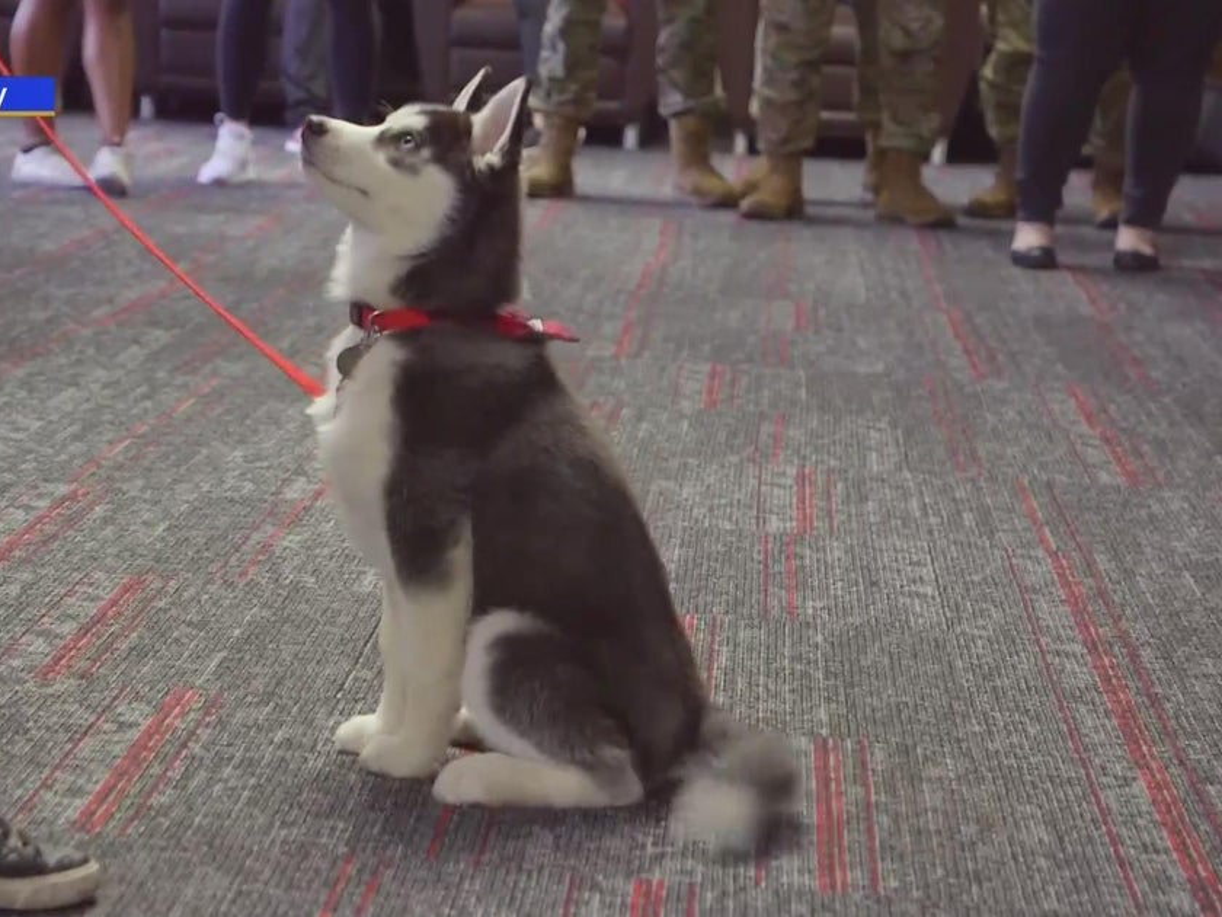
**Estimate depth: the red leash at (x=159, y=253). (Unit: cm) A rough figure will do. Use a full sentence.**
Seen from the camera, the red leash at (x=159, y=253) lies at a depth of 257 centimeters.

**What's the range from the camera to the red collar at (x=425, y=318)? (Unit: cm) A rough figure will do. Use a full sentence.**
In this image, the depth of the red collar at (x=425, y=318) is roughly 224 centimeters.

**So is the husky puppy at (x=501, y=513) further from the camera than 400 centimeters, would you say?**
no

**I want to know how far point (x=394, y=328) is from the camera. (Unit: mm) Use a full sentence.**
The estimated depth of point (x=394, y=328) from the camera is 2242 millimeters.

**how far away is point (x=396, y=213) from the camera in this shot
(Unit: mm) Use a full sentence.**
The range from the camera to point (x=396, y=213) is 2241 millimeters.

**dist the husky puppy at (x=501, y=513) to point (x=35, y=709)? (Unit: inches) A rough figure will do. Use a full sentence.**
The 3D distance between the husky puppy at (x=501, y=513) and point (x=35, y=709) comes to 18 inches.

